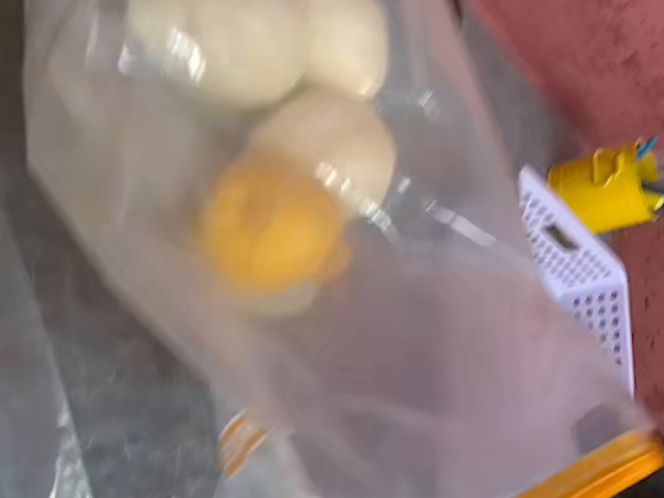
Guess how far point (x=511, y=97) is from the lens. Roughly is fine.

733mm

Guess how far point (x=189, y=427) is from the lens. Roughly is fine.

363mm

Guess how far point (x=638, y=278) is from the lens. Roughly is fine.

927mm

